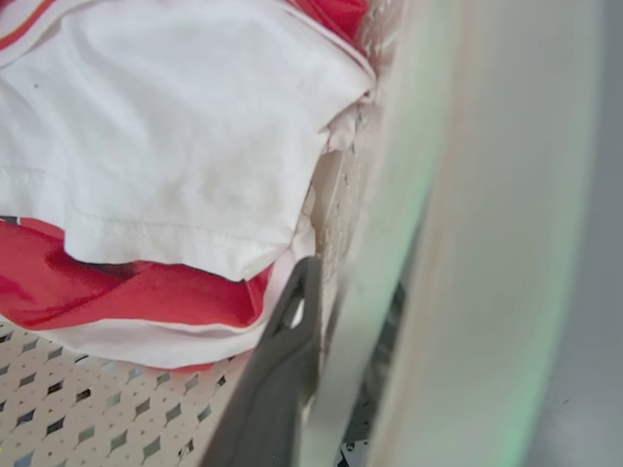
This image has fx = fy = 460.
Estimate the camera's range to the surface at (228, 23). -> 5.7 in
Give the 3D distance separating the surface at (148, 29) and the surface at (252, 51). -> 1.3 in
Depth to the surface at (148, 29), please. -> 5.8 in
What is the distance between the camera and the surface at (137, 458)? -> 7.0 in
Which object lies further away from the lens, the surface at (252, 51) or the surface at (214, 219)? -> the surface at (214, 219)
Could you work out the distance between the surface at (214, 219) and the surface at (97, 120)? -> 2.1 in
